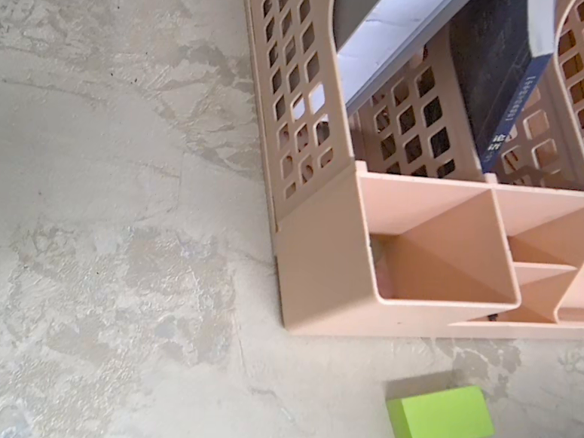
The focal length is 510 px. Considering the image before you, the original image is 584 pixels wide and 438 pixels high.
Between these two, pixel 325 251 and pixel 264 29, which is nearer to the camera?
pixel 325 251

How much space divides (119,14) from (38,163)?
130 millimetres

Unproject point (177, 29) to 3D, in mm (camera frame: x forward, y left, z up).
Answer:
(377, 86, 131)

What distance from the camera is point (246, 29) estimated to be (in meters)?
0.407

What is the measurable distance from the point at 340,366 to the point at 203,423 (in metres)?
0.099

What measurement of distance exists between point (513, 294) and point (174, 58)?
250 millimetres

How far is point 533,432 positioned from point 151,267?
277 millimetres

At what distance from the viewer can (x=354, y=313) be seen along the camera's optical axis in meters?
0.283

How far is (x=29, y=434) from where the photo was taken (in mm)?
236

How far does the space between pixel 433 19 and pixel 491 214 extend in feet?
0.331

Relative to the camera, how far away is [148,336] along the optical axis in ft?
0.938

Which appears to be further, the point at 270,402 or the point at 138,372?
the point at 270,402

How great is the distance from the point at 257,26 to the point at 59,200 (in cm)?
19.4

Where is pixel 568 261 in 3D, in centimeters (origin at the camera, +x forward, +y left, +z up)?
(36.8, -15.7, -2.6)

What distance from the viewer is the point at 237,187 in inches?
13.87

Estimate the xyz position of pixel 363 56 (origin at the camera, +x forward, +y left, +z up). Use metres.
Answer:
(0.318, -0.035, 0.085)

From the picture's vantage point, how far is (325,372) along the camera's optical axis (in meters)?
0.334

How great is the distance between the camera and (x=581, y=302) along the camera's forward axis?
0.408 m

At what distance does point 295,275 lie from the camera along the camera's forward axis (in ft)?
1.057

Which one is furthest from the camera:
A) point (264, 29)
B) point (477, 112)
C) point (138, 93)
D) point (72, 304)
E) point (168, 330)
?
point (264, 29)

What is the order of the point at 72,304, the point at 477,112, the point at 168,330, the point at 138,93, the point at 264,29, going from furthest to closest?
the point at 264,29
the point at 138,93
the point at 477,112
the point at 168,330
the point at 72,304

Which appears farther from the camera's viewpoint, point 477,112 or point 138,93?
point 138,93

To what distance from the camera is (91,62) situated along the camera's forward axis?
1.097ft
